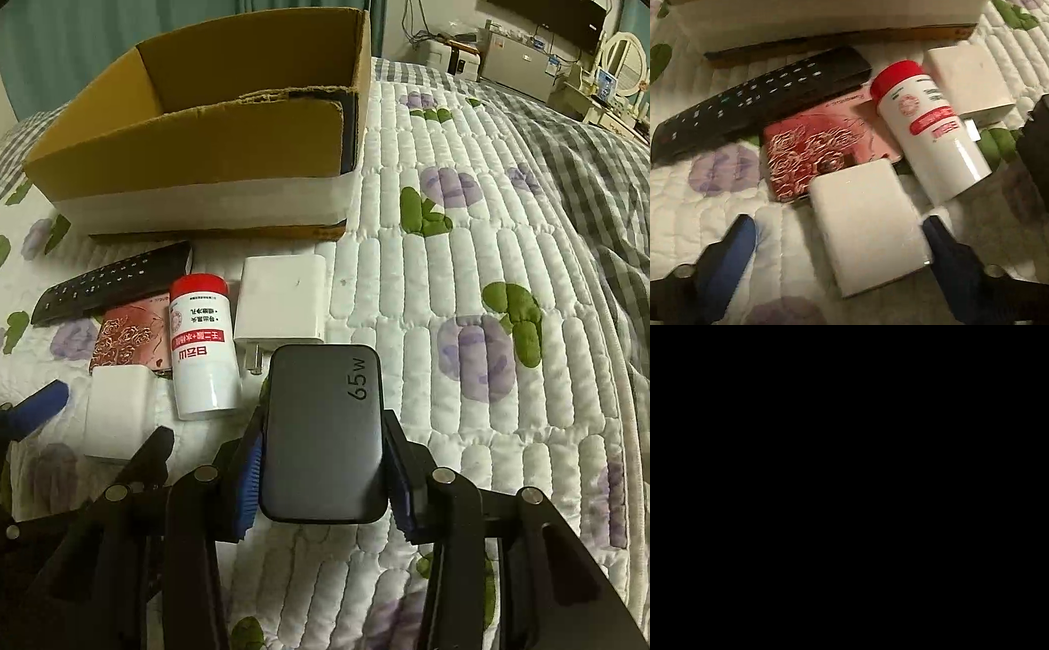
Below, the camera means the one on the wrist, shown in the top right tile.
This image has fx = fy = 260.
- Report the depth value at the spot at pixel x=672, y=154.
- Its depth is about 13.4 centimeters.
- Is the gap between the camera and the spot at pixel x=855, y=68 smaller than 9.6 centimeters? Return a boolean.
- false
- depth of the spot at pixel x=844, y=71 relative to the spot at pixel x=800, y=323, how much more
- Estimated 6.1 centimeters.
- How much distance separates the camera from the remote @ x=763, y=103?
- About 14.5 centimeters from the camera.
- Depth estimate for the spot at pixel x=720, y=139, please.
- Looks like 15.3 centimeters.
